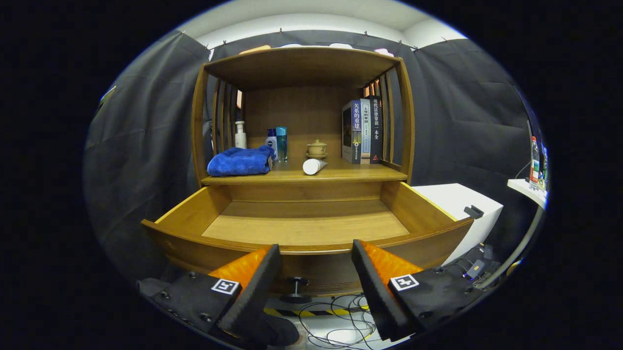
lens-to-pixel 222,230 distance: 14 inches
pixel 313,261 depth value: 6 inches
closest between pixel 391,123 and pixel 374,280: Pixel 374,280
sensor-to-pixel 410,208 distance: 12 inches
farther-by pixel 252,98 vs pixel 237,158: 9 inches
